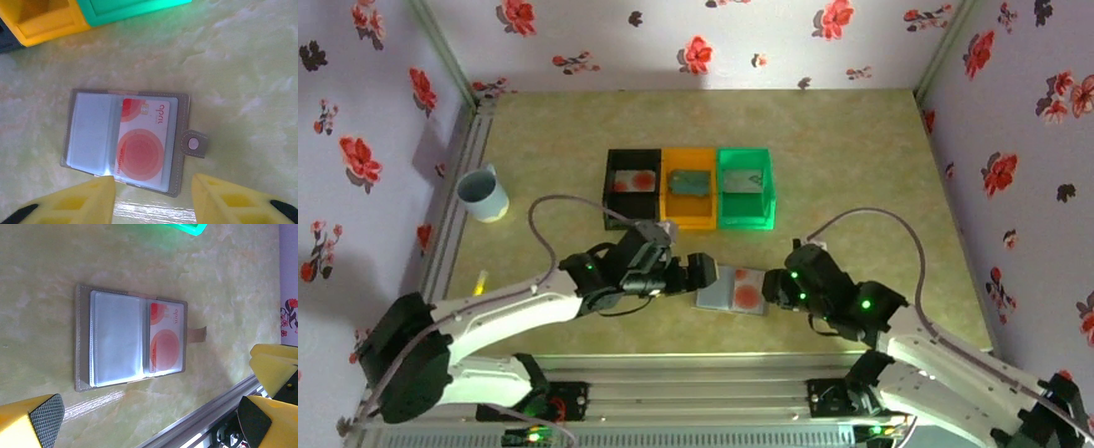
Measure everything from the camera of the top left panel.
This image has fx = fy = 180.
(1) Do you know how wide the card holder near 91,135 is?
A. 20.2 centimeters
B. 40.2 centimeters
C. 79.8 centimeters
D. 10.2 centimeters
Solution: D.
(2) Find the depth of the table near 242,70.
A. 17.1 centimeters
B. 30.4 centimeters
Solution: A.
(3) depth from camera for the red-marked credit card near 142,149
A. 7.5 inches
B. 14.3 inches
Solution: A.
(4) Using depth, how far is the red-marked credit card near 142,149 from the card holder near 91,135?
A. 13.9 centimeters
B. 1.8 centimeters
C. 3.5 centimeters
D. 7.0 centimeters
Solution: D.
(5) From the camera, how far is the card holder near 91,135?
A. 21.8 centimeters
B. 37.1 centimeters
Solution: A.
